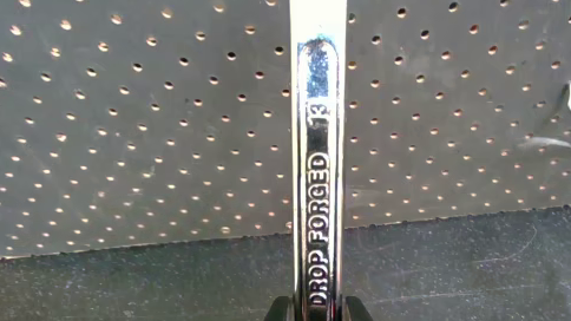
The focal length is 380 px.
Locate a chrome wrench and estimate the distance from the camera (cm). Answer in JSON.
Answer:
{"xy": [319, 144], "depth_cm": 7.8}

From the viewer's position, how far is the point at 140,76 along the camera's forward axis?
0.722ft

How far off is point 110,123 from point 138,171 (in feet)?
0.135

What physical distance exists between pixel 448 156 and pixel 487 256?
9.0 centimetres

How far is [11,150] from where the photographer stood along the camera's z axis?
257 millimetres

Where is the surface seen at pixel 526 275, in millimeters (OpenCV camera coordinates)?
(179, 85, 267)

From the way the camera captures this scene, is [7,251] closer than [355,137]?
No

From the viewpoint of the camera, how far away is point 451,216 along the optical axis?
0.301m

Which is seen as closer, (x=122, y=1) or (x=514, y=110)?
(x=122, y=1)

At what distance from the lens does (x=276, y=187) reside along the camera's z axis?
0.911ft

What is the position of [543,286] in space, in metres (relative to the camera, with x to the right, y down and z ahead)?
(0.188, 0.092, 0.262)

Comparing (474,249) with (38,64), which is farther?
(474,249)

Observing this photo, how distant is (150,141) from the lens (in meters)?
0.250

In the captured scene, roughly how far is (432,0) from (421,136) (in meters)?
0.087

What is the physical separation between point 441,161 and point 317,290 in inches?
8.09

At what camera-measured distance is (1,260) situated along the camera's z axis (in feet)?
1.107

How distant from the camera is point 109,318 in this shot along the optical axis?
0.294 m

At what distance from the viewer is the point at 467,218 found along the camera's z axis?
0.301 meters
